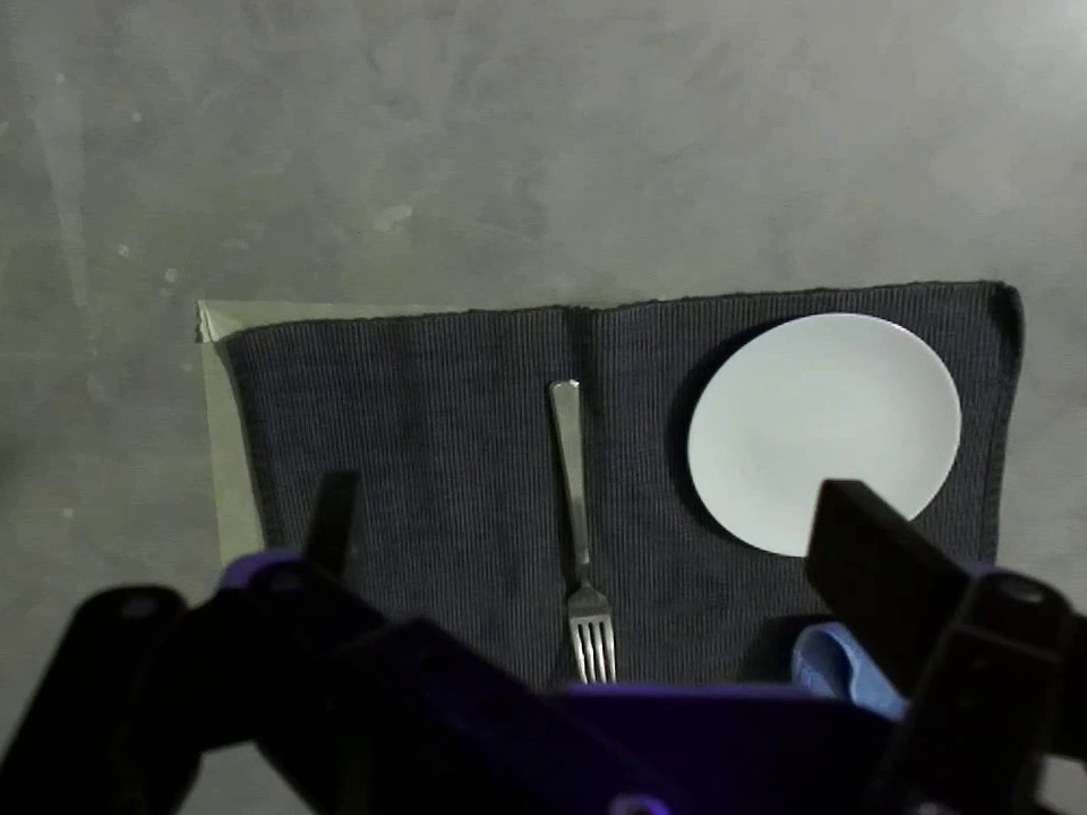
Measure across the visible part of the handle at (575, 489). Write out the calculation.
Physical span ≈ 12.3 cm
Opposite edges: (563, 382), (586, 584)
Apparent span = √((586 − 563)² + (584 − 382)²) = 203 px
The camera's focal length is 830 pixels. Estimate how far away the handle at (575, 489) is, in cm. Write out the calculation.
Distance = focal length × physical span ÷ apparent span = 830 × 12.3 ÷ 203 = 50.3 cm
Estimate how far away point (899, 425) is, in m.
0.447
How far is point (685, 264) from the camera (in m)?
0.440
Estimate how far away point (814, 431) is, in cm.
45.2
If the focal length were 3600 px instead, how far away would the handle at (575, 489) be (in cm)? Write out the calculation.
Distance = focal length × physical span ÷ apparent span = 3600 × 12.3 ÷ 203 = 218.1 cm
